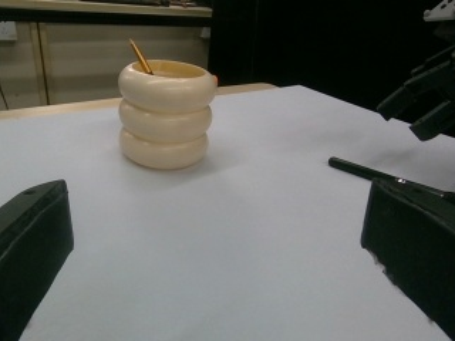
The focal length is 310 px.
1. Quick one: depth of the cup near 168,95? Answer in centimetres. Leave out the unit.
28.8
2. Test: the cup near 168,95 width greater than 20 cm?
no
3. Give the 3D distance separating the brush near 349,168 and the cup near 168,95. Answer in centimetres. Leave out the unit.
23.8
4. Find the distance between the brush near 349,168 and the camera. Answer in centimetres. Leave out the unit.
37.0
